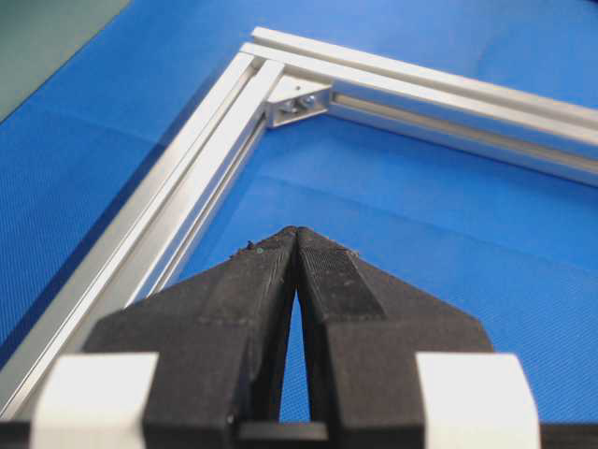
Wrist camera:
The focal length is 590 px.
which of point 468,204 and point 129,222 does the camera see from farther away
point 468,204
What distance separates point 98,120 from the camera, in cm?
34.2 centimeters
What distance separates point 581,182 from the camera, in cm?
33.2 centimeters
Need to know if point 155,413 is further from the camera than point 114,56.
no
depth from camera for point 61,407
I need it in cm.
6.3 centimeters
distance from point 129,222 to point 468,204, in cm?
17.6 centimeters
